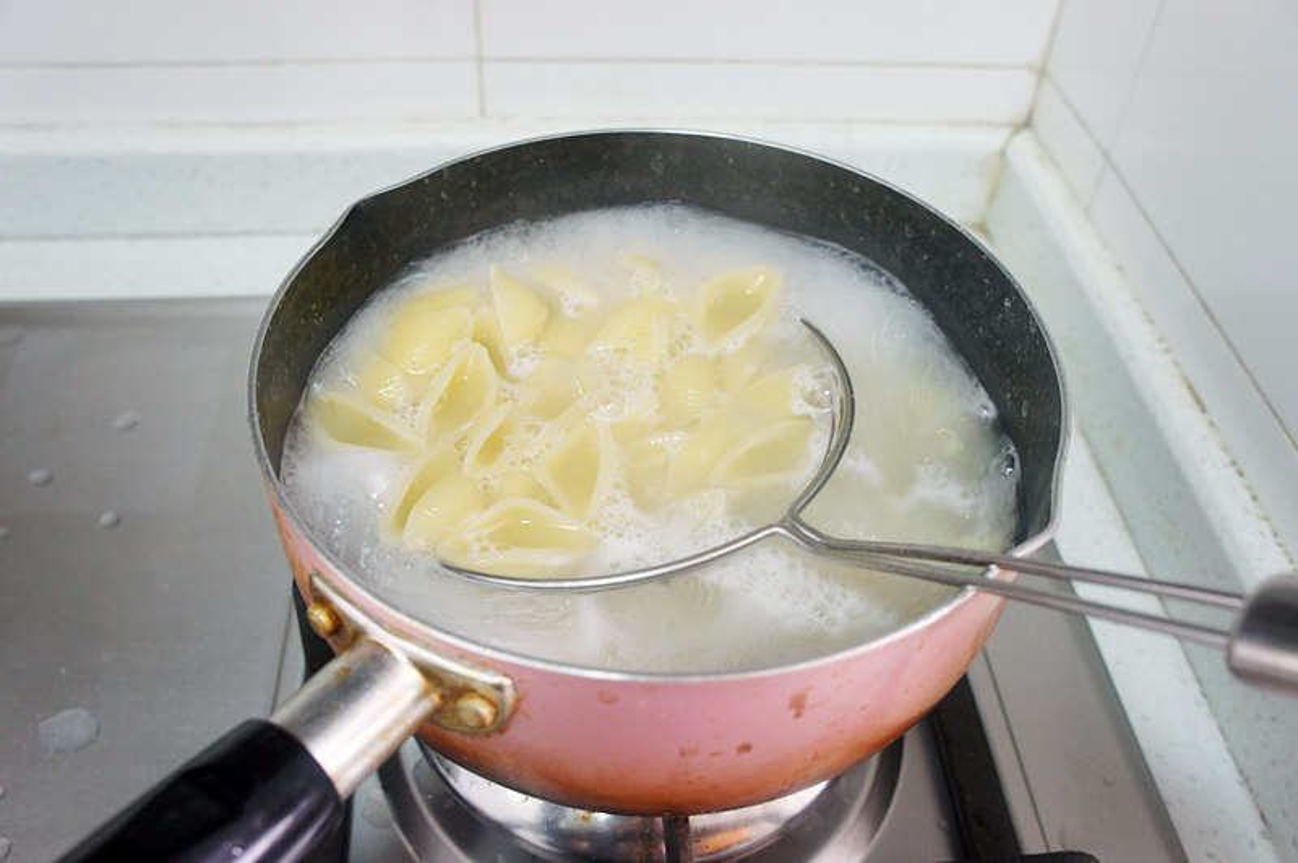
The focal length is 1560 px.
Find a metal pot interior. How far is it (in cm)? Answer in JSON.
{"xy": [698, 184], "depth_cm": 40.3}
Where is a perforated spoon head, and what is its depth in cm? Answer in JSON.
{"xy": [739, 542], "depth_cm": 30.9}
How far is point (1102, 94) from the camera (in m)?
0.452
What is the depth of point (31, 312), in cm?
46.8
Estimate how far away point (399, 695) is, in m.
0.276
